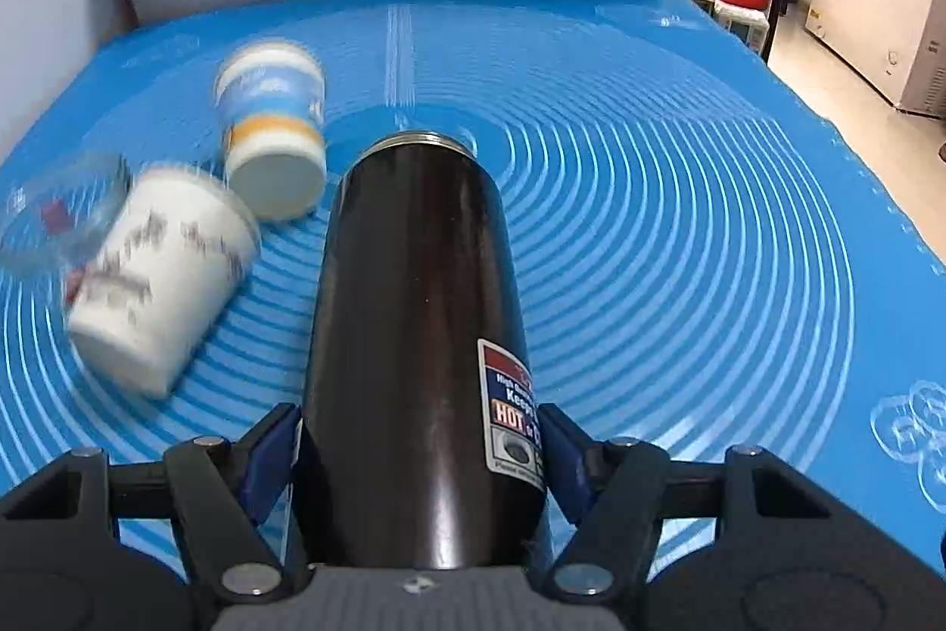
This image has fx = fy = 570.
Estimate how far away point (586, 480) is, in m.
0.098
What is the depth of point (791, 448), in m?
0.186
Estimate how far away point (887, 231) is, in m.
0.269
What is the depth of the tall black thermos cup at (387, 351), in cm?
14.4
